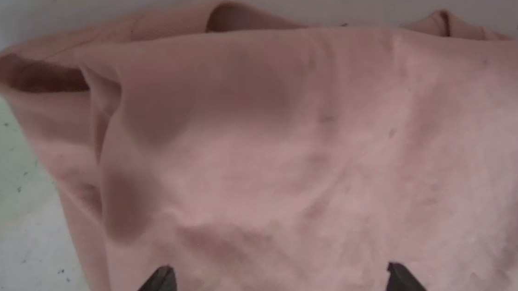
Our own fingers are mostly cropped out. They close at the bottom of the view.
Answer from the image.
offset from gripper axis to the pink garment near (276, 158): left: 0.1 centimeters / up: 2.2 centimeters
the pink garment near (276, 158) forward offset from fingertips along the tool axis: 3.2 centimeters
